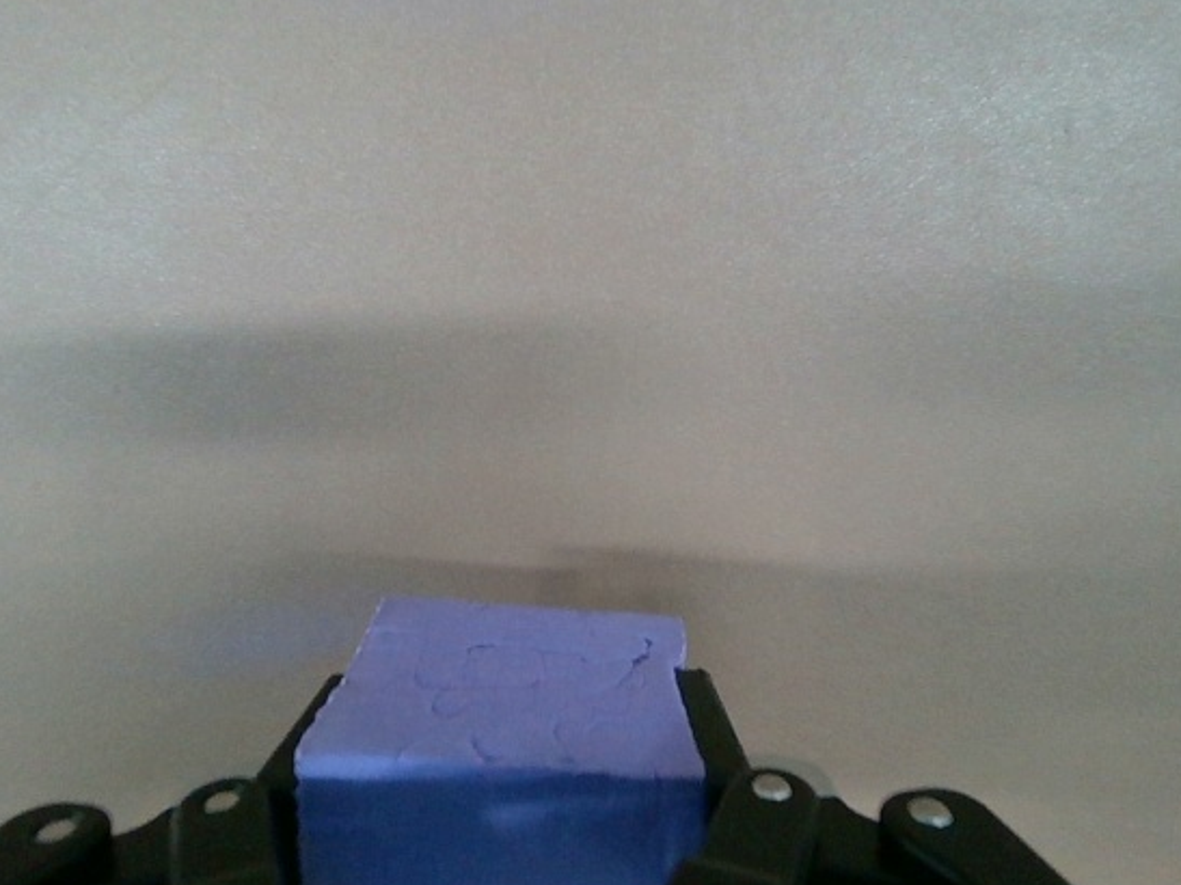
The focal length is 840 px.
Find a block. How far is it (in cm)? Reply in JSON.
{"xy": [499, 756], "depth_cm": 11.5}
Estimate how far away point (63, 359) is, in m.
0.222
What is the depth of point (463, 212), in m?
0.209
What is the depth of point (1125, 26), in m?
0.190
